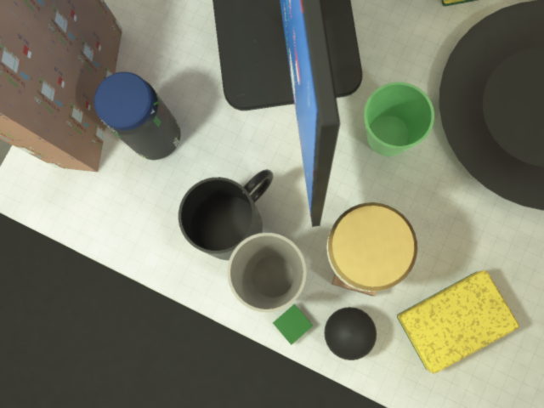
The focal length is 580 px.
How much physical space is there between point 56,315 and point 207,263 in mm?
854

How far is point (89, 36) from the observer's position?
2.081ft

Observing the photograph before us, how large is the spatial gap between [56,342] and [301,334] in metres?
0.929

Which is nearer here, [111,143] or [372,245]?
[372,245]

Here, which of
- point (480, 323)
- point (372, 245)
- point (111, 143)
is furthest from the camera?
point (111, 143)

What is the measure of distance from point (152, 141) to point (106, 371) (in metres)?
0.897

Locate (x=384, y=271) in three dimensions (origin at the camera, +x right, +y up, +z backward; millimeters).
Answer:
(106, -64, -541)

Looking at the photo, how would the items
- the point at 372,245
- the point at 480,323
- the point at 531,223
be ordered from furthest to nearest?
the point at 531,223, the point at 480,323, the point at 372,245

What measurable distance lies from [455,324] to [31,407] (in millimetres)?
1110

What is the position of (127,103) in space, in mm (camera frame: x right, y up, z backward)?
(-144, 100, -572)

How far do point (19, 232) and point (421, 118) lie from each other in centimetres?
112.0

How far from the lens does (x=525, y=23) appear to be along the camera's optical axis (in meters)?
0.689

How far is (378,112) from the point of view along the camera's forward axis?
26.45 inches

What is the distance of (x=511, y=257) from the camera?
2.157ft

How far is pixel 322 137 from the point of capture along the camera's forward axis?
25.3cm

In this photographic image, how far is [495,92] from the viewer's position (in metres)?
0.686

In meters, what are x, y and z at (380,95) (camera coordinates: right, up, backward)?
(0.119, 0.119, -0.632)

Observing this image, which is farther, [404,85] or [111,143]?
[111,143]

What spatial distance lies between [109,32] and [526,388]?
0.629m

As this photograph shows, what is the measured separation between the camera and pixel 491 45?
0.688m

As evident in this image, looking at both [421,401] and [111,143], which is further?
[111,143]

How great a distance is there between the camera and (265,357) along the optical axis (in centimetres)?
133.6

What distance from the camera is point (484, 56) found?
0.687m
